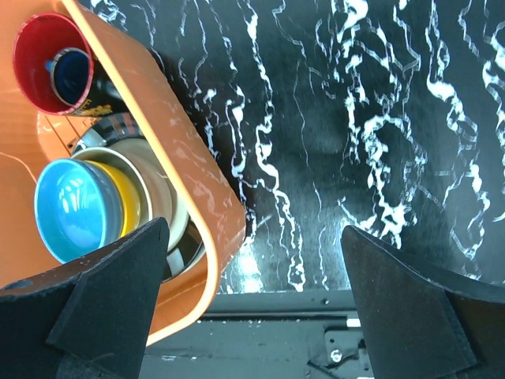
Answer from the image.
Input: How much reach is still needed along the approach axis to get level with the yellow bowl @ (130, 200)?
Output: Approx. 13cm.
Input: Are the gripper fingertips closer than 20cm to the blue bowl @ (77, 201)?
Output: No
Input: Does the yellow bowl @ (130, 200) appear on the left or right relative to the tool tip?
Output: From what I can see, left.
